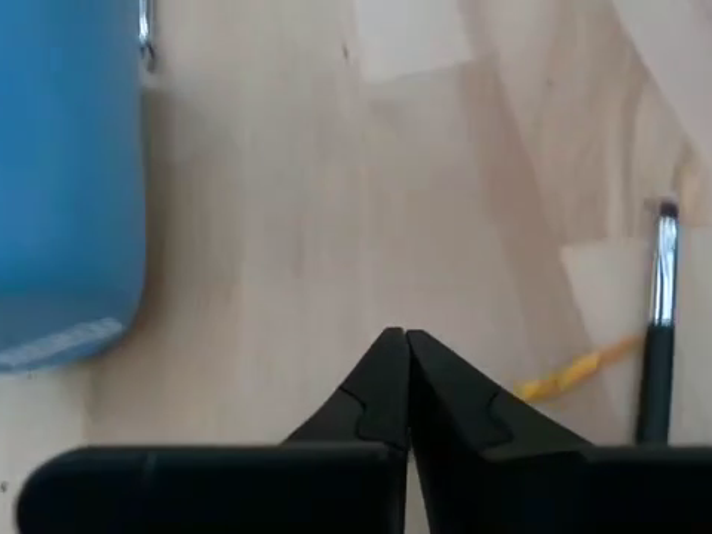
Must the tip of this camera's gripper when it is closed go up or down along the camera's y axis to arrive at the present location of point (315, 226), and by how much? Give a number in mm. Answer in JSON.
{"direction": "up", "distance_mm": 33}

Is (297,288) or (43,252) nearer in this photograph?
(43,252)

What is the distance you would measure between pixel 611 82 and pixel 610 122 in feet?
0.056

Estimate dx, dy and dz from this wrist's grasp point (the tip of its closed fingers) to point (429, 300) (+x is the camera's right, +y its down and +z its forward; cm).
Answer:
(0.9, -1.1, 2.4)

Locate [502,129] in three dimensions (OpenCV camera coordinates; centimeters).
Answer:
(4.7, -4.4, 15.5)

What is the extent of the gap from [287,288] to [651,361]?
9.8 centimetres

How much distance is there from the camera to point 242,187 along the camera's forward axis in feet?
0.534

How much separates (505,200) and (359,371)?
0.274ft

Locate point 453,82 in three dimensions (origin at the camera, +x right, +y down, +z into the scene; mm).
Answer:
(34, -64, 167)

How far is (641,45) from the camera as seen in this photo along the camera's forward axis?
6.31 inches

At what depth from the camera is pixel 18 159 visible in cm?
10.7

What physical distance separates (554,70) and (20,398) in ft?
0.652

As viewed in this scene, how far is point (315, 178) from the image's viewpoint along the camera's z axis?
0.159 meters

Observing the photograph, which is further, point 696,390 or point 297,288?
point 297,288

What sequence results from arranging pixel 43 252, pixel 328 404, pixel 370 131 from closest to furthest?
pixel 328 404 → pixel 43 252 → pixel 370 131

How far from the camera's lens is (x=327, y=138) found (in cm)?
16.6

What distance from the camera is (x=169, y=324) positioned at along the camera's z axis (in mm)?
144

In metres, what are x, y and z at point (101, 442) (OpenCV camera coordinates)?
(-0.070, 0.048, 0.131)

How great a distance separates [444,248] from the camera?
0.456 feet

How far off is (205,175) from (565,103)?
0.123m

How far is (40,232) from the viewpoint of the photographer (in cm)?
10.6

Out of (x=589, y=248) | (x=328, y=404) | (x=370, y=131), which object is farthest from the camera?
(x=370, y=131)

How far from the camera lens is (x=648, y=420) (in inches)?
4.27

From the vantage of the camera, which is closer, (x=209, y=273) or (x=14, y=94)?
(x=14, y=94)

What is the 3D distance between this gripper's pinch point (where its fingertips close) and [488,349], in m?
0.027

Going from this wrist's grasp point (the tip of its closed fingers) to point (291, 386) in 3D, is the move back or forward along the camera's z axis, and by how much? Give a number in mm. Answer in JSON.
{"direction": "forward", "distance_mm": 20}

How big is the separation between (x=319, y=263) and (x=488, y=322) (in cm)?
5.2
